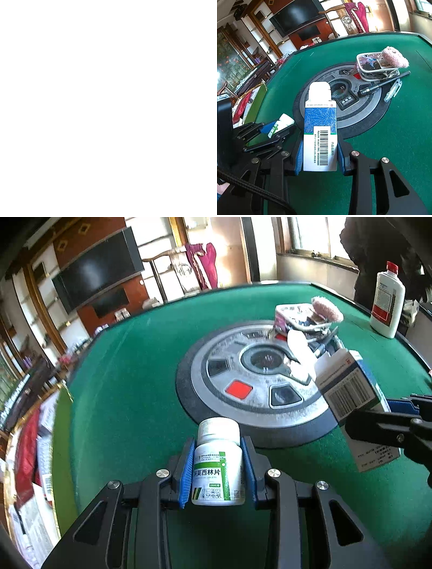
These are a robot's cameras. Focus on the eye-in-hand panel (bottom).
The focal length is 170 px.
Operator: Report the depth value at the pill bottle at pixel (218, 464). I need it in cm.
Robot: 8.5cm
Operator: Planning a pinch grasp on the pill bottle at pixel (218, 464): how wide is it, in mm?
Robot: 29mm
